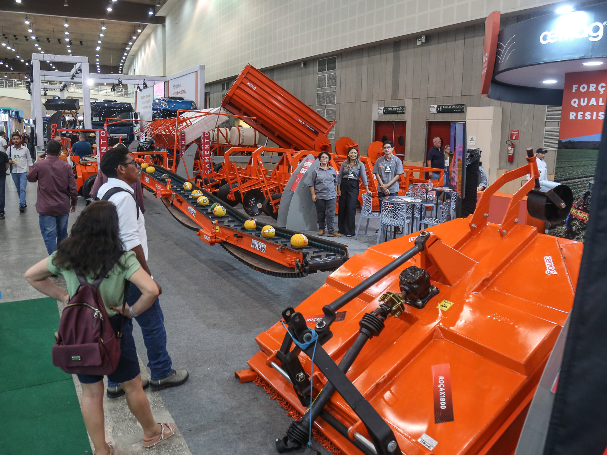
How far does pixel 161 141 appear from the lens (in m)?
12.2

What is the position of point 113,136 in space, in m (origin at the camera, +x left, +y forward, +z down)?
(6.34, 15.15, -3.03)

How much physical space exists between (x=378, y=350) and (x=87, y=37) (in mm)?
41849

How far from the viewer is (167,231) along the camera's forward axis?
8.50 m

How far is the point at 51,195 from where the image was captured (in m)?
5.29

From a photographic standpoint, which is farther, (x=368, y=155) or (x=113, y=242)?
(x=368, y=155)

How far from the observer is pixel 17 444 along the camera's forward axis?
263 centimetres

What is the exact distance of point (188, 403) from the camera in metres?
3.07

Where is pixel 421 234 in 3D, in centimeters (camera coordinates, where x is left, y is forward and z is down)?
(-68, 269, 4)

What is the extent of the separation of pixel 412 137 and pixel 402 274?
1074cm

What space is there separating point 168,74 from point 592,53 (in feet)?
111

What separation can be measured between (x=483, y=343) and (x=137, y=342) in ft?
9.66

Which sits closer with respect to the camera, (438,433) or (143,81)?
(438,433)

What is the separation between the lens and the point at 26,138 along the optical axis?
18.2m

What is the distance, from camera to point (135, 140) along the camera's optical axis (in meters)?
14.2

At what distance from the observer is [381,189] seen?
807cm

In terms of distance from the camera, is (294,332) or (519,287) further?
(519,287)

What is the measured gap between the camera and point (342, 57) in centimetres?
1499

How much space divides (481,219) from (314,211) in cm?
530

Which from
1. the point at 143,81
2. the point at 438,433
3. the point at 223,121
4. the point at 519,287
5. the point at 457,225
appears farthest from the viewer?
the point at 143,81

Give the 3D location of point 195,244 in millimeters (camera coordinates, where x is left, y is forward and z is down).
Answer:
(1766, 7447, 285)

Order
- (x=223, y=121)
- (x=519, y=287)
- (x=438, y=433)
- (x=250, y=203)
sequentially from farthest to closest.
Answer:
(x=223, y=121) > (x=250, y=203) > (x=519, y=287) > (x=438, y=433)

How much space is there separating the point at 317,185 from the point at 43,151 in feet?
27.6
